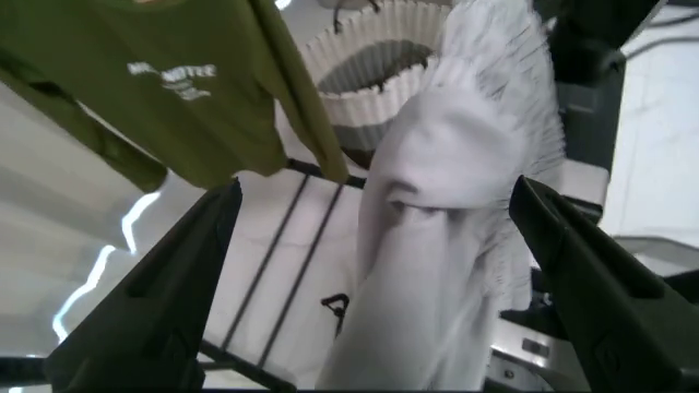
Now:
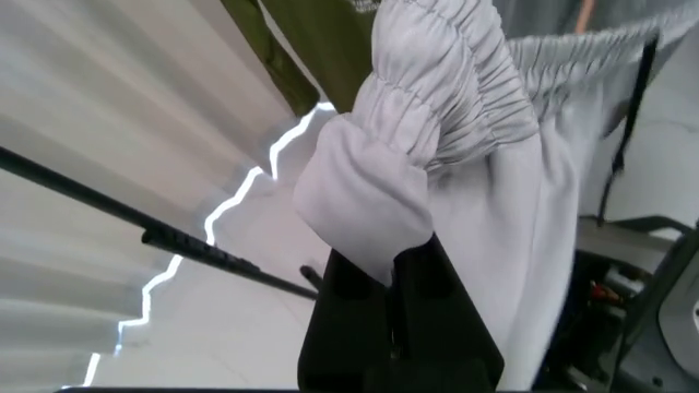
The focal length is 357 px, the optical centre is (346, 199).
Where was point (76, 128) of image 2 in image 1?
out of view
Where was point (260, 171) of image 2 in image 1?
[115, 250]
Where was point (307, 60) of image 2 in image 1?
[143, 144]
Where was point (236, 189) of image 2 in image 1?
[89, 276]
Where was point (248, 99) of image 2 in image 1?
[84, 177]
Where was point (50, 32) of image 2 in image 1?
out of view
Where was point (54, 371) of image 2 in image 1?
out of view
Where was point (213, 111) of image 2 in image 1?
[41, 199]
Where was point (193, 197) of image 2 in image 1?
[32, 300]
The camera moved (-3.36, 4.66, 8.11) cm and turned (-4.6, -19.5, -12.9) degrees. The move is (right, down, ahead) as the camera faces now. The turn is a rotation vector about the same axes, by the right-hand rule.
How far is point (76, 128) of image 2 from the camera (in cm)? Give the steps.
Match in image 1: out of view, so can't triangulate
Estimated depth ≈ 103.0 cm
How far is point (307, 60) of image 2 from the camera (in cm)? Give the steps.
Match in image 1: (143, 144)
Lens distortion: small
Without the rotation = (143, 144) rotated by (4.6, 19.5, 12.9) degrees = (297, 95)
Disparity in y = 95 - 60 = 35 px
Pixels from centre = 95 - 199 = -104 px
Depth = (focal length · move down - pixels from centre · move ahead) / disparity = (357 · 4.66 - (-104) · 8.11) / 35 = (1663.62 - (-843.44)) / 35 = 2507.06 / 35 = 71.6 cm
